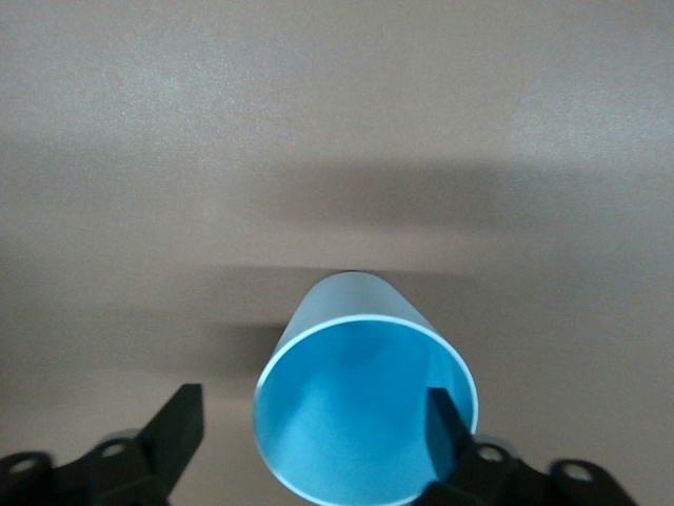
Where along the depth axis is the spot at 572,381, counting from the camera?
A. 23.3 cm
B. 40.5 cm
A.
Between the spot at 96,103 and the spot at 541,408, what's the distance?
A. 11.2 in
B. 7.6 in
A.
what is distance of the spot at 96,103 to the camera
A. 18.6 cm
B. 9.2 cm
A.
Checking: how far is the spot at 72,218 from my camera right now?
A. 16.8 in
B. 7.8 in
B.
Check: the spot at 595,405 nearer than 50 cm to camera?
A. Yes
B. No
A.
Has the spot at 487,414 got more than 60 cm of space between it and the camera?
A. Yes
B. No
B.
